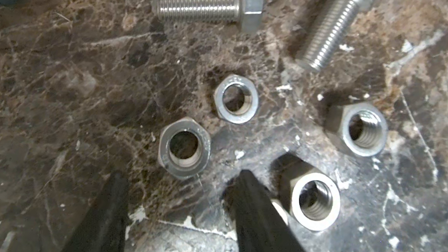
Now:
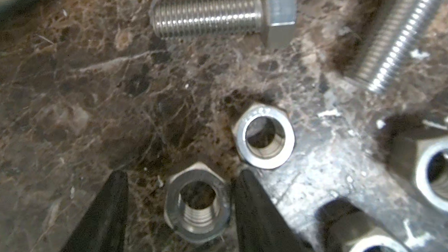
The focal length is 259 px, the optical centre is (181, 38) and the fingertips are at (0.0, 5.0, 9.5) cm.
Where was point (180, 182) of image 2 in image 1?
[172, 131]
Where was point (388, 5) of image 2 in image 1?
[325, 9]
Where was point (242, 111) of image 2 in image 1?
[221, 81]
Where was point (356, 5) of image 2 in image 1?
[305, 9]
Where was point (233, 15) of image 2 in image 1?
[218, 6]
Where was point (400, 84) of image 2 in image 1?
[334, 68]
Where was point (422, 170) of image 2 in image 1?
[346, 126]
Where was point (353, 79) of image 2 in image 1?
[301, 61]
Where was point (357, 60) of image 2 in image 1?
[304, 46]
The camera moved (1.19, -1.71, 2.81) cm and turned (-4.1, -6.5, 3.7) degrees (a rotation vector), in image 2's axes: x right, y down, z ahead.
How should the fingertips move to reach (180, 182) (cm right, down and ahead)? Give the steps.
Same point in image 1: (172, 131)
Lens distortion: small
Without the rotation = (172, 131) rotated by (4.1, 6.5, -3.7) degrees = (207, 110)
Shift in y = 110 - 182 = -72 px
Pixels from centre = 110 - 38 = 72 px
Depth = (focal length * move down - pixels from centre * move ahead) / shift = (259 * (-1.71) - 72 * 2.81) / (-72) = (-442.89 - 202.32) / (-72) = -645.21 / (-72) = 9.0 cm
Right of the camera ≈ 0.0 cm
Down from the camera ≈ 4.7 cm
From the fingertips = (right, down, depth) - fingertips = (0.0, 4.7, 9.0) - (0.0, 5.0, 9.5) = (0.0, -0.3, -0.5) cm
Between the fingers? yes
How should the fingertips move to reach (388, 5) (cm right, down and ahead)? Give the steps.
Same point in image 1: (325, 9)
Lens distortion: small
Without the rotation = (325, 9) rotated by (4.1, 6.5, -3.7) degrees = (365, -24)
Shift in y = -24 - 5 = -29 px
Pixels from centre = -24 - 38 = -62 px
Depth = (focal length * move down - pixels from centre * move ahead) / shift = (259 * (-1.71) - (-62) * 2.81) / (-29) = (-442.89 - (-174.22)) / (-29) = -268.67 / (-29) = 9.3 cm
Right of the camera = (x - centre x) * depth / focal length = (388 - 181) * 9.3 / 259 = 7.4 cm
Down from the camera = (y - centre y) * depth / focal length = (5 - 38) * 9.3 / 259 = -1.2 cm
From the fingertips = (right, down, depth) - fingertips = (7.4, -1.2, 9.3) - (0.0, 5.0, 9.5) = (7.4, -6.2, -0.2) cm
Between the fingers? no
